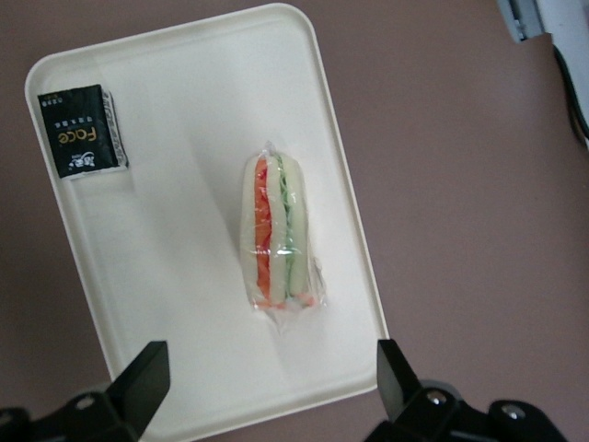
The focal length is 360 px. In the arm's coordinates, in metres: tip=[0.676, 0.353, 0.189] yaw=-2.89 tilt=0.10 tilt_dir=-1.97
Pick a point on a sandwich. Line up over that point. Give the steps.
Sandwich: pixel (275, 236)
Going straight down, the gripper lands at: (277, 291)
Offset right in the image ≈ -0.001 m
Offset up in the image ≈ 0.036 m
Image right, in the arm's axes = (cos(yaw), sin(yaw)) = (cos(-2.89), sin(-2.89)) = (-0.969, -0.249)
Image up, in the arm's axes = (-sin(yaw), cos(yaw)) = (0.249, -0.969)
Move = offset right · image right + offset up · image up = -0.001 · (-0.969, -0.249) + 0.036 · (0.249, -0.969) = (0.010, -0.035) m
Goal = tip + move = (0.676, 0.353) + (0.010, -0.035) = (0.686, 0.318) m
Distance to move = √(0.010² + (-0.035)²) = 0.036 m
Lined up to begin with (within 0.02 m)? 0.036 ≥ 0.02, so no
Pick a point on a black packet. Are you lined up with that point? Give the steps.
Black packet: pixel (84, 130)
Going straight down, the gripper lands at: (277, 291)
Offset right in the image ≈ -0.162 m
Offset up in the image ≈ 0.126 m
Image right, in the arm's axes = (cos(yaw), sin(yaw)) = (cos(-2.89), sin(-2.89)) = (-0.969, -0.249)
Image up, in the arm's axes = (-sin(yaw), cos(yaw)) = (0.249, -0.969)
Move = offset right · image right + offset up · image up = -0.162 · (-0.969, -0.249) + 0.126 · (0.249, -0.969) = (0.188, -0.082) m
Goal = tip + move = (0.676, 0.353) + (0.188, -0.082) = (0.864, 0.271) m
Distance to move = √(0.188² + (-0.082)²) = 0.205 m
Lined up (within 0.02 m)? 0.205 ≥ 0.02, so no
